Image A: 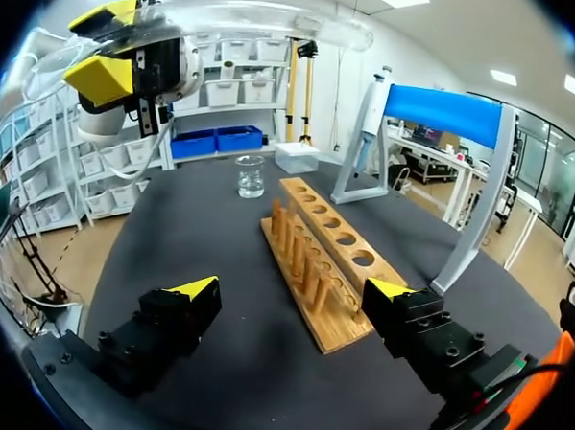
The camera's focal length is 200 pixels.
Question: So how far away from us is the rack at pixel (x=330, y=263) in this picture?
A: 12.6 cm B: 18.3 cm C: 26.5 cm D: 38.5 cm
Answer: C

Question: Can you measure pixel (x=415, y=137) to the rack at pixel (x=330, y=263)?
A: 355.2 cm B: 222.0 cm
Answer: B

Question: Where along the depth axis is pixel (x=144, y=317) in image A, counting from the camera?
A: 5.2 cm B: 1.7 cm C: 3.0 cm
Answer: A

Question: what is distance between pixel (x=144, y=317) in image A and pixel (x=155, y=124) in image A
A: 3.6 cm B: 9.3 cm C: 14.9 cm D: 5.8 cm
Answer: C

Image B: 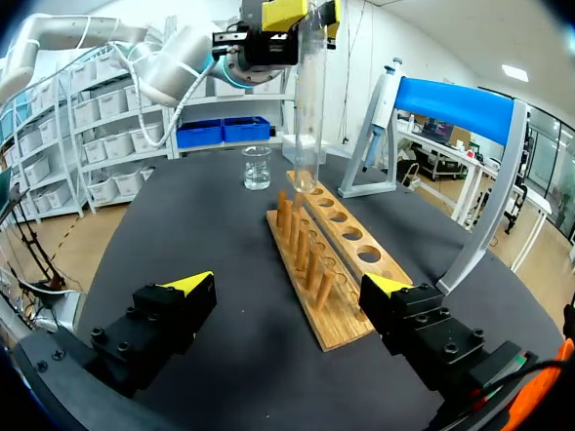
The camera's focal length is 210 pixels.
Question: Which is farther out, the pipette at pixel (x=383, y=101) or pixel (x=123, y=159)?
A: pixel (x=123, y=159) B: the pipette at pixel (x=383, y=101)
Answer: A

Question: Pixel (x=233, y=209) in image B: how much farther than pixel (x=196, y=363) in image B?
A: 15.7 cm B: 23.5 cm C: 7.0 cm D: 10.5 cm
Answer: B

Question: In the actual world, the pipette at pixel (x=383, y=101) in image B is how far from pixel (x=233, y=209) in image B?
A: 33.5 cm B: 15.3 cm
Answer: A

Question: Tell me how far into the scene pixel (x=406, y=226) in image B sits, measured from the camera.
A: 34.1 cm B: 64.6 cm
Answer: A

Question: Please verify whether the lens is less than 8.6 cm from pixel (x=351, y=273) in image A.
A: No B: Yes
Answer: A

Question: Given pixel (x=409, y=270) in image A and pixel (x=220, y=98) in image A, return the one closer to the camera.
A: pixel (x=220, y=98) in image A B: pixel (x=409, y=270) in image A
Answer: B

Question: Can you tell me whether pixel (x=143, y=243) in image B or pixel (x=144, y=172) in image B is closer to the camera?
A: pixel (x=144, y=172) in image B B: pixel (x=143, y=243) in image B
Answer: B

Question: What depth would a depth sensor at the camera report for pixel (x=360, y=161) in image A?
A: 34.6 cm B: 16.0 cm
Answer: A

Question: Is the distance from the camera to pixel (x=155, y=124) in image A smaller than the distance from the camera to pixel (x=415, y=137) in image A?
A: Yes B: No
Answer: A

